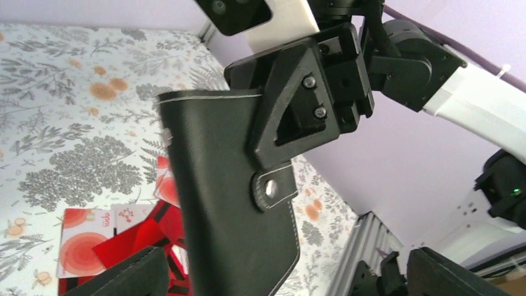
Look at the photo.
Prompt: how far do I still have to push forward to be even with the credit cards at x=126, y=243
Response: Something like 21.8 centimeters.

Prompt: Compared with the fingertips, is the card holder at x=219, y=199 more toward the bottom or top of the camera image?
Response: The card holder at x=219, y=199 is closer to the top edge than the fingertips.

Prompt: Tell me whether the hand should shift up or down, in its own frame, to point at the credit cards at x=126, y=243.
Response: Move the gripper down.

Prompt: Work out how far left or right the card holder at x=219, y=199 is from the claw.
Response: Best guess: 2.9 centimeters to the left.

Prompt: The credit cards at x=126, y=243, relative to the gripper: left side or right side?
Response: Left for the credit cards at x=126, y=243.

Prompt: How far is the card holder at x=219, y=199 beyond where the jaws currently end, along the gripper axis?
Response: Still 3.2 centimeters.

